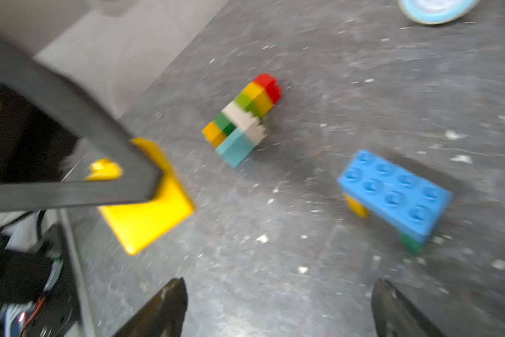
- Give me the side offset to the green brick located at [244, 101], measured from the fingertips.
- left: 2.1 in
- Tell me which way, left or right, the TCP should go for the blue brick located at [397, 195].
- right
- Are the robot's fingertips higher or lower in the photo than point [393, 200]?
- lower
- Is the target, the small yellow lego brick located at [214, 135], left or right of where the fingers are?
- left
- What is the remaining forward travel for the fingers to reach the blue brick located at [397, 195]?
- 2.6 in
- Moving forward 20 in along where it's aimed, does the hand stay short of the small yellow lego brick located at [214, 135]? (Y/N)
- N
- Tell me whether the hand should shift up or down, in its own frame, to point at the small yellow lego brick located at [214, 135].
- down
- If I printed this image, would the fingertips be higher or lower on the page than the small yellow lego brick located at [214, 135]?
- lower
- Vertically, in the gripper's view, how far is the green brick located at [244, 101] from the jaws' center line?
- up: 0.3 in
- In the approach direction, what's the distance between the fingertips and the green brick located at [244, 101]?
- 9.8 in
